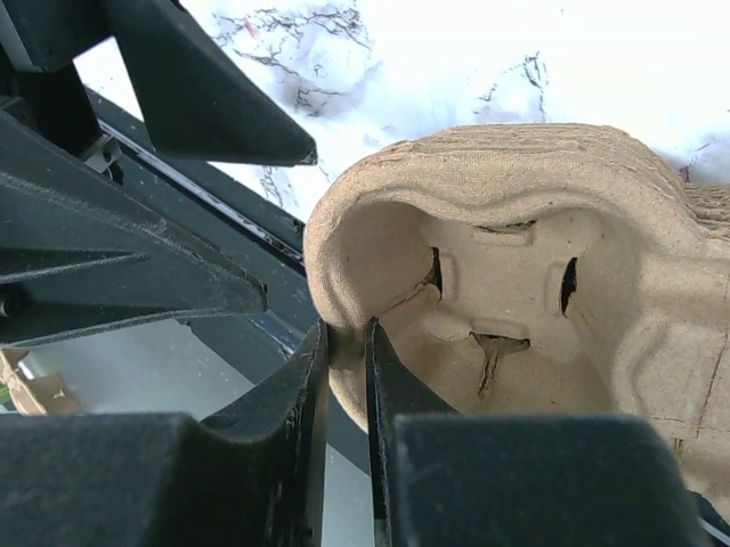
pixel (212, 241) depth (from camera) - 33.2 cm
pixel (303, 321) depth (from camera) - 31.0 cm
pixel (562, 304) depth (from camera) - 16.0 cm
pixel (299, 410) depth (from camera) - 8.1 cm
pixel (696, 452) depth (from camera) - 10.5 cm
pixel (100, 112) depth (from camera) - 35.2 cm
